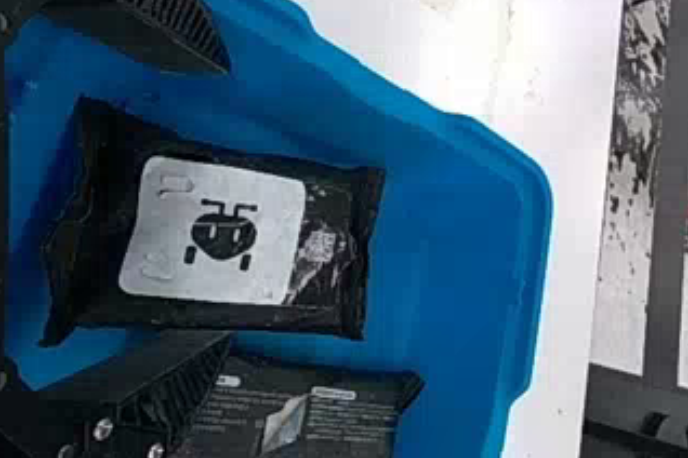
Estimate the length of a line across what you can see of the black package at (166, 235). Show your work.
Physical size ≈ 12.7 cm
Edges: (58, 221), (367, 263)
Size in the image = √((367 − 58)² + (263 − 221)²) = 312 px
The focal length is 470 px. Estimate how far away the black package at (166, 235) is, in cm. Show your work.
Distance from the camera = focal length × physical size ÷ size in the image = 470 × 12.7 ÷ 312 = 19.1 cm
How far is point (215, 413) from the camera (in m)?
0.184
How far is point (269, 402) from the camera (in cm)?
19.6
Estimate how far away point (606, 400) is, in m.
1.753
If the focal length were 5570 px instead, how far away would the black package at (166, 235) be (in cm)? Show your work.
Distance from the camera = focal length × physical size ÷ size in the image = 5570 × 12.7 ÷ 312 = 226.7 cm
